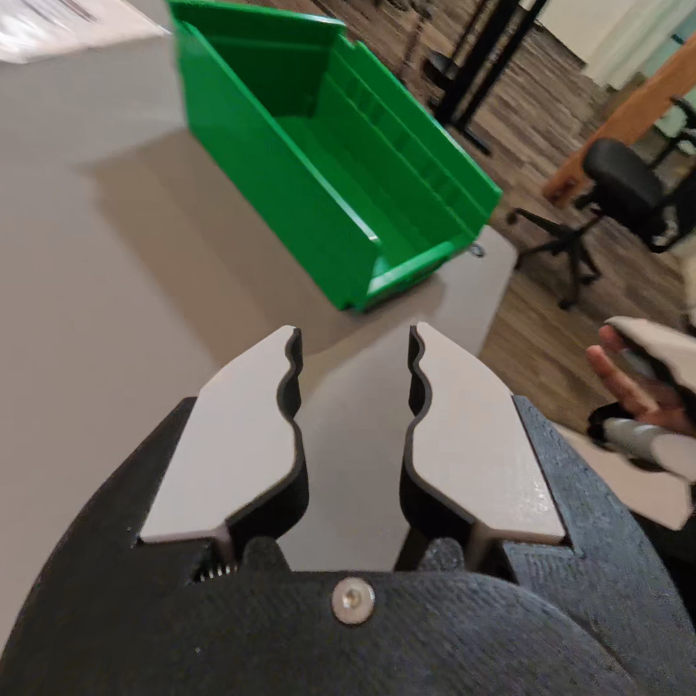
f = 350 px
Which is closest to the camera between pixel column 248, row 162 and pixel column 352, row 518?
pixel column 352, row 518
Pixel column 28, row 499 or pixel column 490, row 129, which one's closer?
pixel column 28, row 499
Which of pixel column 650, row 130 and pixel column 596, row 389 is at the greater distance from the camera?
pixel column 650, row 130
